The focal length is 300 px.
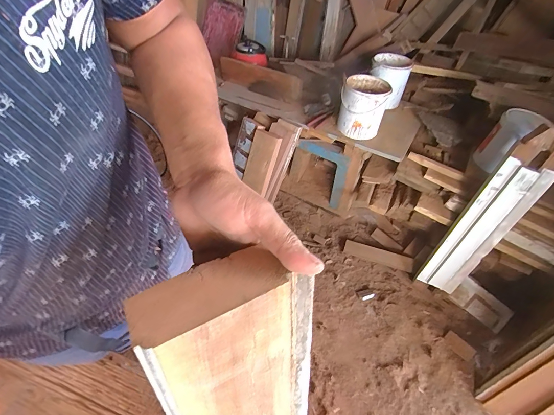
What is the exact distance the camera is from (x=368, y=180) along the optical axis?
4.513ft

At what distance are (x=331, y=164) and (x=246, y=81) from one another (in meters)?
0.622

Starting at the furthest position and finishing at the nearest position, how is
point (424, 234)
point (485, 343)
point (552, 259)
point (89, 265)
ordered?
point (424, 234)
point (485, 343)
point (552, 259)
point (89, 265)

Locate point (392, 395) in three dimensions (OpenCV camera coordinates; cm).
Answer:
(43.3, 70.5, 111.4)

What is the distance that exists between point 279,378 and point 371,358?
109.9 cm

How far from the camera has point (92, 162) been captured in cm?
25.0

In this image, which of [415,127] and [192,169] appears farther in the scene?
[415,127]

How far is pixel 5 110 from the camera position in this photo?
0.565 ft

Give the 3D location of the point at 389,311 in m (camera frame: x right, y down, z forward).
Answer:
(0.502, 0.464, 1.323)

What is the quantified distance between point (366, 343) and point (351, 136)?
0.855 m

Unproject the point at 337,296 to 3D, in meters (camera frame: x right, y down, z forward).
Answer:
(0.274, 0.404, 1.345)

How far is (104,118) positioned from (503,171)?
113.1 centimetres

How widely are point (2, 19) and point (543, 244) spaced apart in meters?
1.439

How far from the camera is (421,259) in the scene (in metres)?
1.378

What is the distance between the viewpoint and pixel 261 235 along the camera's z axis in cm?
22.1

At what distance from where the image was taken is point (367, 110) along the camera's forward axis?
113.1 cm

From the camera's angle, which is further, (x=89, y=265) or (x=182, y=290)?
(x=89, y=265)

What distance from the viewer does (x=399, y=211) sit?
1.355 m

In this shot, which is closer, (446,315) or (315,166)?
(446,315)

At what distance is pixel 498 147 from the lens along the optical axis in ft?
3.591

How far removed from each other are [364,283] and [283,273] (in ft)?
4.316

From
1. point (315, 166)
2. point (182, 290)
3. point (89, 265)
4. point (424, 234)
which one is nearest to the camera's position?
point (182, 290)

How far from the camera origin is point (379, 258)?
4.800ft
